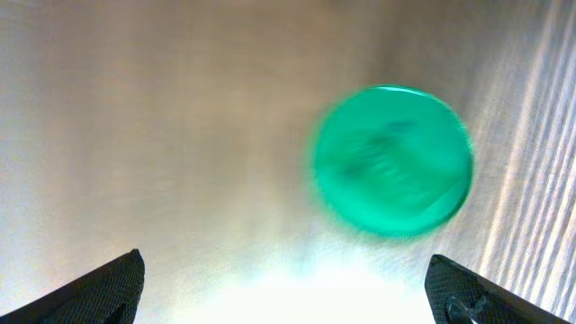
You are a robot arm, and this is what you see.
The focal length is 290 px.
the camera and the surface at (372,89) less than 30 cm apart? Answer in JSON.

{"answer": true}

If you stretched a string from the surface at (455,90) straight to the surface at (20,57), how long would it be? Give it in cm. Answer in JSON.

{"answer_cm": 47.1}

The surface at (95,35) or the surface at (503,80): which one is farther away from the camera? Answer in JSON.

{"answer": "surface at (95,35)"}

Checking: how far is the surface at (95,35) from the surface at (193,257)? Give it in cm. Answer in JSON.

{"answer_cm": 24.8}

Distance, the surface at (173,93) to the surface at (503,80)? Give it in cm. Answer in JSON.

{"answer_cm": 24.8}

The surface at (20,57) is how far from the camera? Give it in cm. Answer in JSON.

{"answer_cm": 35.4}

Determine whether the surface at (193,257) or the surface at (455,90) is closer to the camera. Answer in JSON.

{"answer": "surface at (455,90)"}

How much distance separates the camera from the surface at (173,93)? Give it in cm. Answer in JSON.

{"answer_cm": 26.5}

